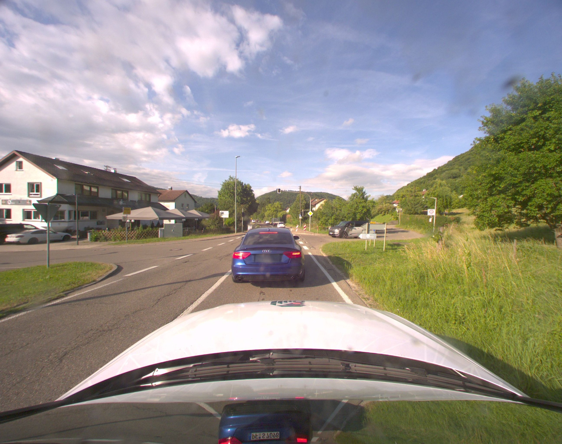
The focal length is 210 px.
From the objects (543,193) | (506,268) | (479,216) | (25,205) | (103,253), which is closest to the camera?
(506,268)

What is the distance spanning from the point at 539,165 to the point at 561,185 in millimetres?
1485

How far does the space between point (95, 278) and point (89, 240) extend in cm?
2138

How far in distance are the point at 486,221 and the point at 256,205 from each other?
221 ft

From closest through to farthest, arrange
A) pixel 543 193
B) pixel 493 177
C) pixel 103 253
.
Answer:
pixel 543 193 < pixel 493 177 < pixel 103 253

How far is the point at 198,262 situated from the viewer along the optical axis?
8549 mm

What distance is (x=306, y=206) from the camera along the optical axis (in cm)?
5491

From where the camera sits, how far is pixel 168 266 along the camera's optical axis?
7.73 meters

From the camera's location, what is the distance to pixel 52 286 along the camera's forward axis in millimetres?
5503

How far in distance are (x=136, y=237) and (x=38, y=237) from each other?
884cm

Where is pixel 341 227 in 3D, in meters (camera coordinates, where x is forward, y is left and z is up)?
(21.66, -5.86, -0.67)

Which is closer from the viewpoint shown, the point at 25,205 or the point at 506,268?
the point at 506,268

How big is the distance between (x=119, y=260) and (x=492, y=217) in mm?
17622

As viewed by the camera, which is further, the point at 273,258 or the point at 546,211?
the point at 546,211

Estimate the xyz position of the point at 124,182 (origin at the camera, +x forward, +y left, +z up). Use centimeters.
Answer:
(3506, 2675, 636)

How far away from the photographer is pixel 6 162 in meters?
25.2

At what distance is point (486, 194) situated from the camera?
32.8 ft

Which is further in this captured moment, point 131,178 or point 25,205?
point 131,178

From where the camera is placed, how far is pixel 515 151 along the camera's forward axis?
32.9 feet

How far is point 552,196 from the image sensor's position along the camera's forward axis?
8.34 m

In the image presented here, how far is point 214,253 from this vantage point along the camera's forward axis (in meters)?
11.1

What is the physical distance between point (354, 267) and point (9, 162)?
40454mm

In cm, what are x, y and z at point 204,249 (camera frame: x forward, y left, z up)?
(1325, 507, -178)
